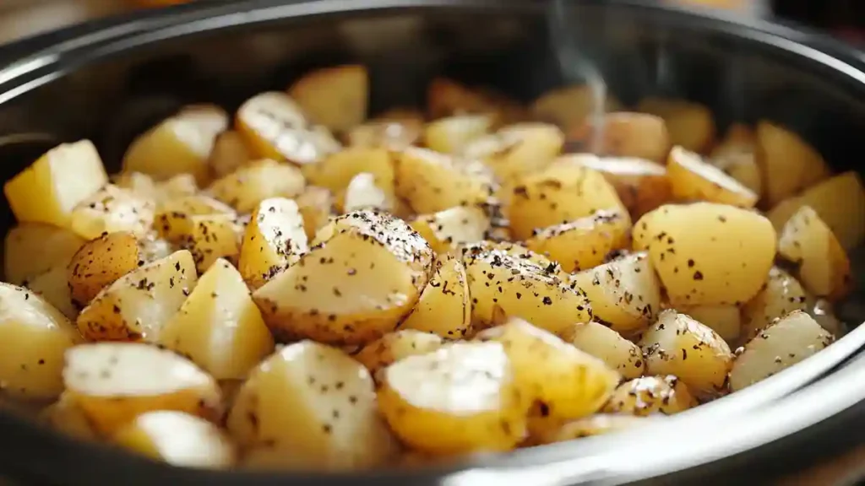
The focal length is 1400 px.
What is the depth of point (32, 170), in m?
0.446
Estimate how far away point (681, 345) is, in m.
0.384
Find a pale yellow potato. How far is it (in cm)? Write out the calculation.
Position in the image: (350, 282)
Endpoints: (268, 323), (426, 242)
Apparent size = √((426 - 268)² + (323 - 242)²) = 178 px
True size ≈ 4.6 cm
Distance = focal length · true size / apparent size = 1400 · 4.6 / 178 = 36.2 cm
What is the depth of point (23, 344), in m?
0.370
